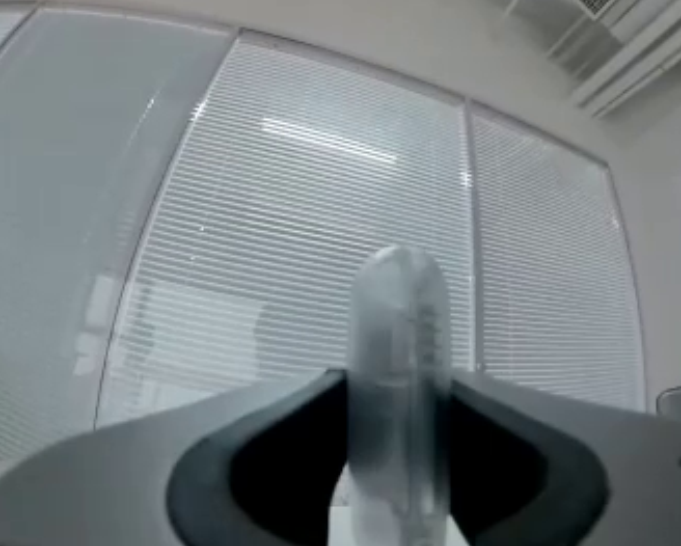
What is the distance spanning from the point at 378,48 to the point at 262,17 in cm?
50.9

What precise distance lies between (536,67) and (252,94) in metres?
1.64

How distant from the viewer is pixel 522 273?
3.465ft

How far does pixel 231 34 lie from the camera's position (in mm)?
978

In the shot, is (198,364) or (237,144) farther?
(237,144)

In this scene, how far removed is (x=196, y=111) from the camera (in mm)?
897

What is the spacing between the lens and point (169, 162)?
0.85 m

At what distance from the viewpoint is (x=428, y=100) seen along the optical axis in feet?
3.71

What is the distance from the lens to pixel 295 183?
0.93 m

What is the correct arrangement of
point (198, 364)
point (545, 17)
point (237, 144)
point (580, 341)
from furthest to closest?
1. point (545, 17)
2. point (580, 341)
3. point (237, 144)
4. point (198, 364)

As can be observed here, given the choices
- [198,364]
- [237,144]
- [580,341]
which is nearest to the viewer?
[198,364]

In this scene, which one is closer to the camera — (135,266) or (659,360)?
(135,266)

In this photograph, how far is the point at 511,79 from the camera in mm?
1282

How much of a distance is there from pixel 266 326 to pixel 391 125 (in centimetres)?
82.0

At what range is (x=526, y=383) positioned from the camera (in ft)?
3.18

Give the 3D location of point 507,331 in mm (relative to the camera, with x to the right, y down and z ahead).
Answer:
(568, 216, 992)

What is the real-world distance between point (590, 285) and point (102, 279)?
176.0 centimetres

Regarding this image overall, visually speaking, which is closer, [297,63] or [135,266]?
[135,266]

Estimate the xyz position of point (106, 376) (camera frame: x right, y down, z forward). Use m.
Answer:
(-0.587, 0.275, 0.705)

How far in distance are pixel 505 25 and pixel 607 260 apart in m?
1.55

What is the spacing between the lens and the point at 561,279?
1.10 m

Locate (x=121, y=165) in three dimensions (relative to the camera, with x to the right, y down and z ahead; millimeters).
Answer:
(-660, -297, 809)

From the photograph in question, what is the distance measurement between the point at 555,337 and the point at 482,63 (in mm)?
1347
